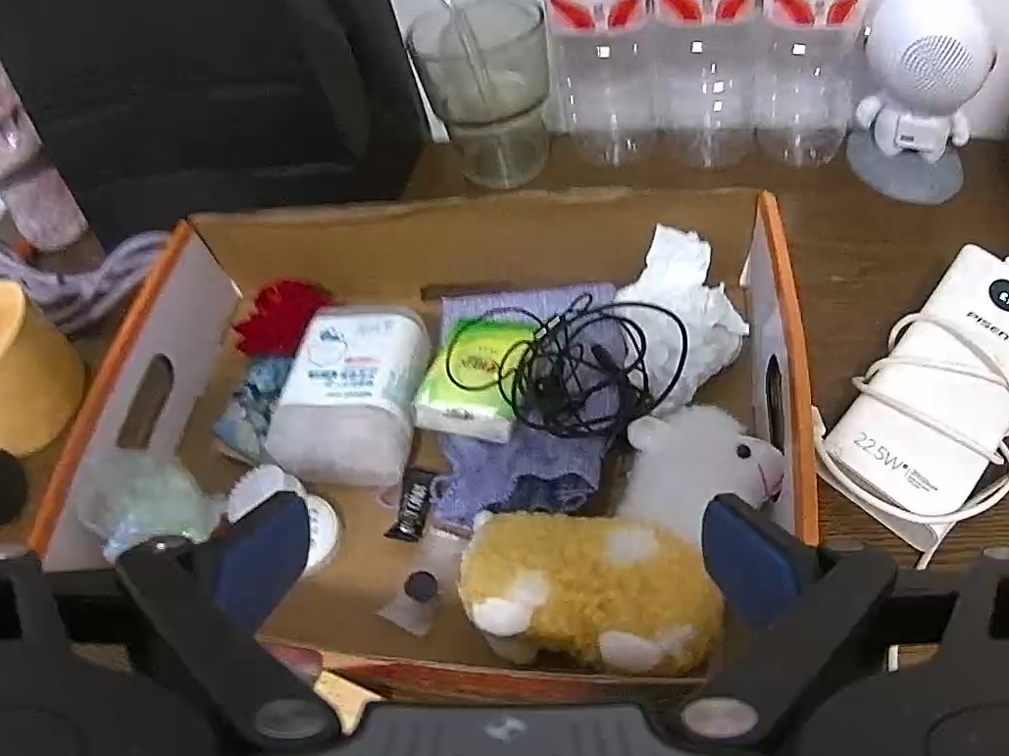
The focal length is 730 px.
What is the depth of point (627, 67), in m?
0.410
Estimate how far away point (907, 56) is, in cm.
34.7
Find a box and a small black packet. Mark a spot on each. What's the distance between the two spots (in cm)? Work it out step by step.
Box: at (172, 366), depth ≈ 38.5 cm
Small black packet: at (417, 480), depth ≈ 33.9 cm
Gap in the image plane ≈ 15.7 cm
Depth gap = 38.5 - 33.9 = 4.6 cm
Distance = √(gap in the image plane² + depth gap²) = √(15.7² + 4.6²) = 16.4 cm
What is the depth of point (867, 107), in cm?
41.1
